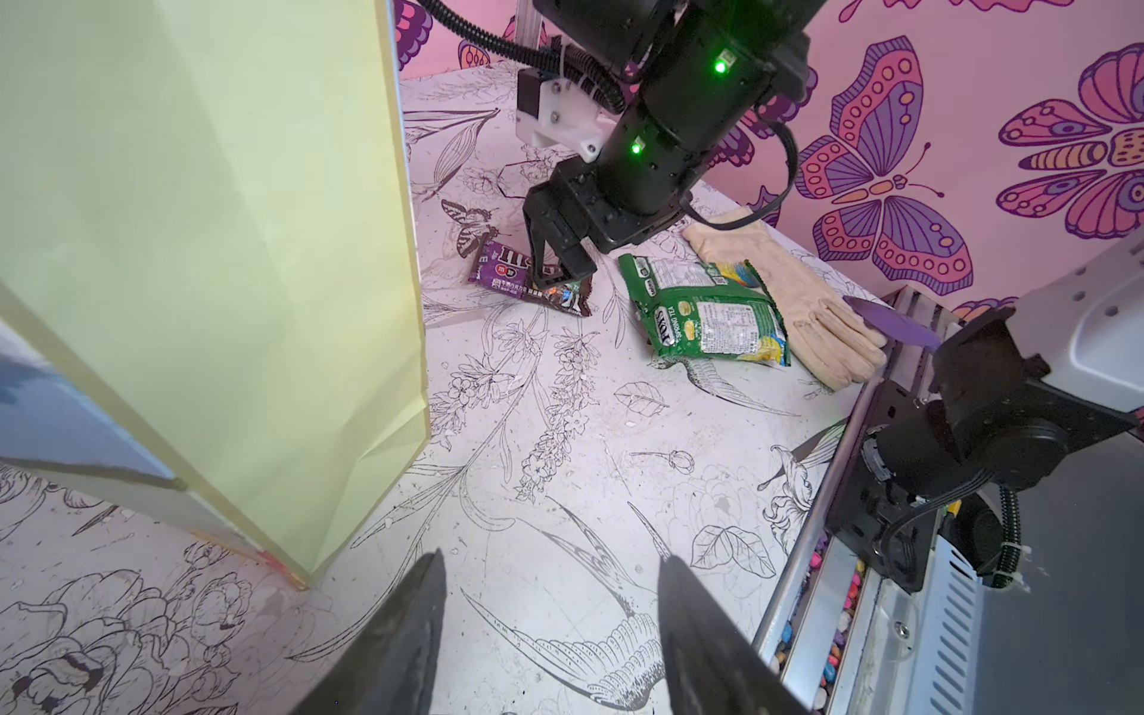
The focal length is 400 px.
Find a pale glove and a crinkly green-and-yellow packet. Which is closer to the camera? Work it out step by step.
Pale glove: pixel (832, 341), depth ~ 44.1 cm
Crinkly green-and-yellow packet: pixel (705, 316), depth ~ 38.5 cm
Compare the depths: 38.5 < 44.1
Answer: crinkly green-and-yellow packet
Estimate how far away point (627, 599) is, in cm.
26.9
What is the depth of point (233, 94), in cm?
8.9
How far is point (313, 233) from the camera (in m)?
0.124
